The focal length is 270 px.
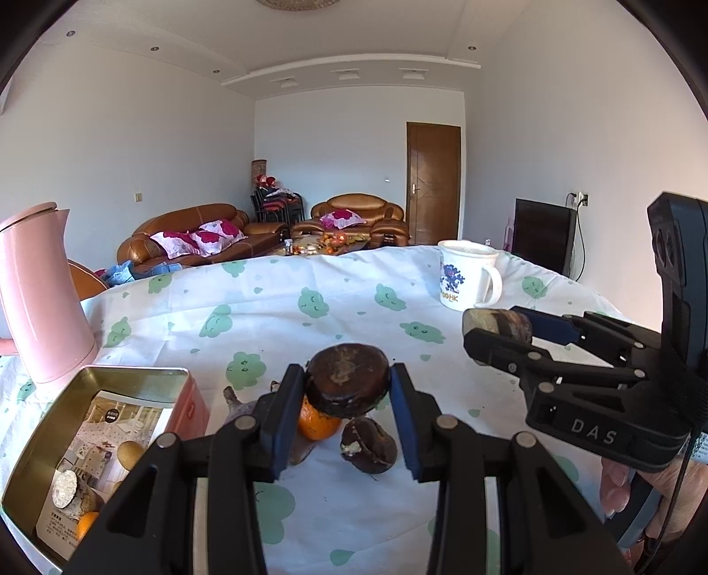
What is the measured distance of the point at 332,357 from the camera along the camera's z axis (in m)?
0.118

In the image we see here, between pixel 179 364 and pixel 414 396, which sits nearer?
pixel 414 396

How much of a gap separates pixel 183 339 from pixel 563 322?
0.406 meters

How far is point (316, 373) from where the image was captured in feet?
0.366

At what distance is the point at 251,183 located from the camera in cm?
409.7

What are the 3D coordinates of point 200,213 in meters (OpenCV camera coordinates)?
(-1.703, -1.038, 2.718)

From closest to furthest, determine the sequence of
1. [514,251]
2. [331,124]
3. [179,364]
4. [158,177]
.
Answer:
[179,364], [514,251], [158,177], [331,124]

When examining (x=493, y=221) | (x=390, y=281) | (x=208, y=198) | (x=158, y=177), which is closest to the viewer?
(x=390, y=281)

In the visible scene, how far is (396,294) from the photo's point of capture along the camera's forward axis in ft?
1.446

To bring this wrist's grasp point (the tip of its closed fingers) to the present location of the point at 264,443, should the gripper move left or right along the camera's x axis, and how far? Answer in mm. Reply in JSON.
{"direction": "left", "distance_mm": 24}

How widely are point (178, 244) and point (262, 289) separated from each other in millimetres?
2149

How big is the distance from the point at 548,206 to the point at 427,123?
3.181 meters

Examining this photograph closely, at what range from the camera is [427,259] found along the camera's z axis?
484 mm

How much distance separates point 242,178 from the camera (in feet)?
12.544

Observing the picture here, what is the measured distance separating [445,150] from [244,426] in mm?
4550

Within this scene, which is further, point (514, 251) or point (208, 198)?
point (208, 198)

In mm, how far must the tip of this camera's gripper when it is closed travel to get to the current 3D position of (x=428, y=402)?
52

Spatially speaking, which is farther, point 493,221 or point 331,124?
point 331,124

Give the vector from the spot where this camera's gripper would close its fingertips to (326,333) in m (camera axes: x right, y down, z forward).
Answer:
(-0.024, 0.003, 0.199)

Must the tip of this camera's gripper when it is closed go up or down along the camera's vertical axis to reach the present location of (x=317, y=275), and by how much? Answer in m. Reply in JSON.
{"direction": "up", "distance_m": 0.078}

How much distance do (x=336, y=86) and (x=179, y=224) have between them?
330.4cm

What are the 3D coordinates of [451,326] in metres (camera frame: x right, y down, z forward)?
(0.142, 0.032, 0.346)

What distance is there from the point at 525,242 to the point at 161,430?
203.5 cm

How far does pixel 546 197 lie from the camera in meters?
1.616

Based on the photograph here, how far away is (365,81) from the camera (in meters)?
3.147

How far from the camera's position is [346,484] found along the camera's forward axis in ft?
0.495

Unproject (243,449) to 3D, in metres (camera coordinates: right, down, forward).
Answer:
(-0.029, 0.042, 0.065)
